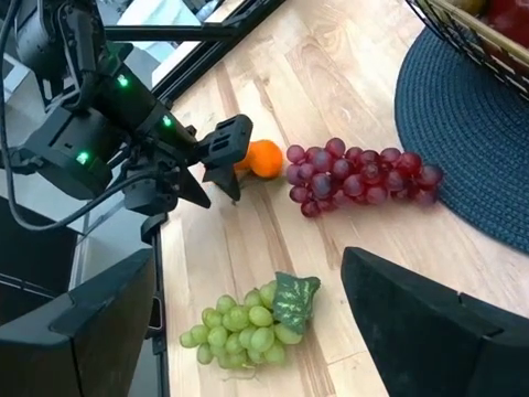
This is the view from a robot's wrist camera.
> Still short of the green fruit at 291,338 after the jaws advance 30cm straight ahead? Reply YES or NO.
NO
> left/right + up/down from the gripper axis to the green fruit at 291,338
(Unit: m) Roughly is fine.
0.05m right, 0.15m down
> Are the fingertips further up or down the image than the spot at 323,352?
up
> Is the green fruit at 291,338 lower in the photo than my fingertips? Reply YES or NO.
YES
